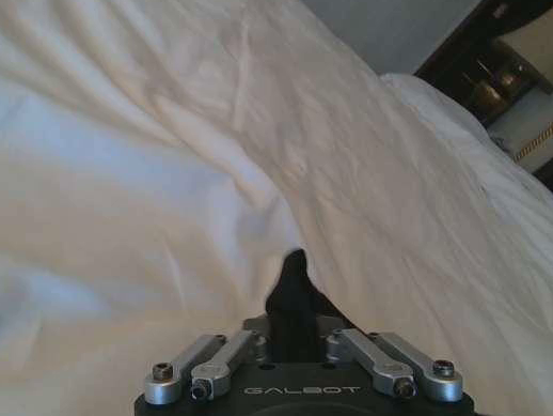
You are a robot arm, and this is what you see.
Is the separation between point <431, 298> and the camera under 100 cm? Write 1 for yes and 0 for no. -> 1
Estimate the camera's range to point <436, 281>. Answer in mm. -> 455 mm
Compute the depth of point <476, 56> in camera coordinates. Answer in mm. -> 3370 mm
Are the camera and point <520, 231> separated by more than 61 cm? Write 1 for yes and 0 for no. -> 1
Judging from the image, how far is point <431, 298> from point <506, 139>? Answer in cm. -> 225.5 cm
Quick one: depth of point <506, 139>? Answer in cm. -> 232.7 cm
